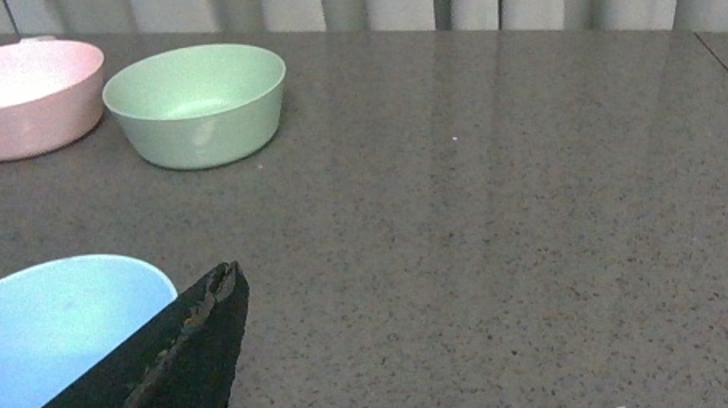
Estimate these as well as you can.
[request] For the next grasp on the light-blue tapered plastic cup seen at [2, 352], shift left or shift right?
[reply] Left
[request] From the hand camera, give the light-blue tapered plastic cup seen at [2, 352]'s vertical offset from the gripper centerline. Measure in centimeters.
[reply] 10.0 cm down
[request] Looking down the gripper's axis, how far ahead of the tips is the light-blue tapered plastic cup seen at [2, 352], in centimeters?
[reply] 7.0 cm
